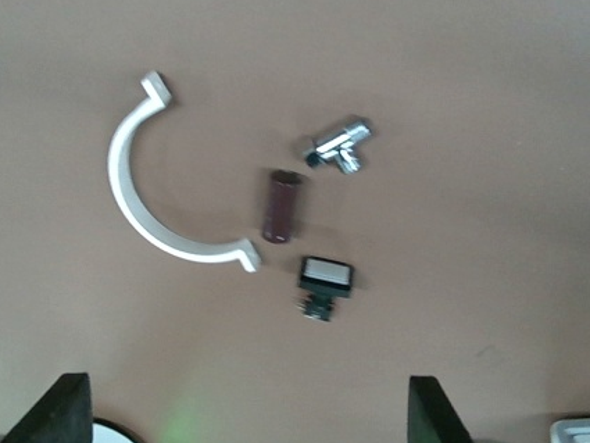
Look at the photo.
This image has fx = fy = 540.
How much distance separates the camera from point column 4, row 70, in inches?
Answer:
Around 18.7 in.
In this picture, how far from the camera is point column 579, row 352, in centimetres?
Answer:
53.0 cm from the camera.
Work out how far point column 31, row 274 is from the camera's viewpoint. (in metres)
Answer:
Point column 31, row 274 sits about 0.577 m away.
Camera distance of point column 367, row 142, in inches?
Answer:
Around 18.2 in.
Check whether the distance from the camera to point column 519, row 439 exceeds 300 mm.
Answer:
Yep.
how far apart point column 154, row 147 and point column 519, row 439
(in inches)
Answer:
That's roughly 19.2 in.
